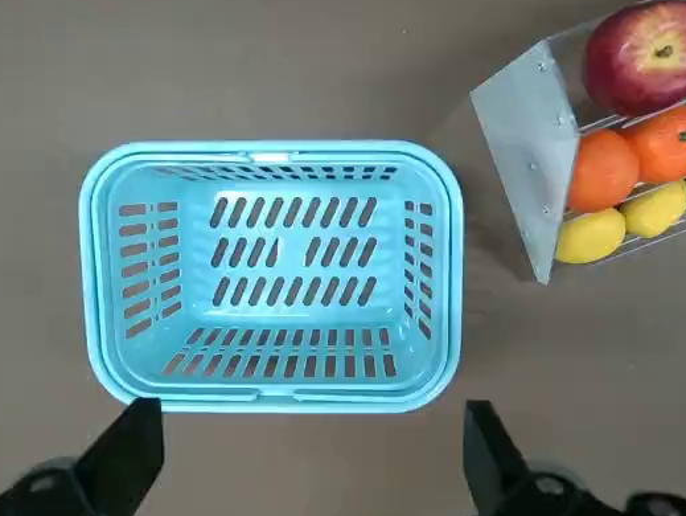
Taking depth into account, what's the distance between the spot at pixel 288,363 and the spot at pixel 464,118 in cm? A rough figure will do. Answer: 34 centimeters or so.
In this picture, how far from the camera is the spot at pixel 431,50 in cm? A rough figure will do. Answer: Around 58 centimeters.
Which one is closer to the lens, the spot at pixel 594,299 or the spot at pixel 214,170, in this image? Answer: Closer: the spot at pixel 214,170
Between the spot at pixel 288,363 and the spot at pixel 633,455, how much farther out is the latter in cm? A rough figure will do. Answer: Roughly 12 centimeters.
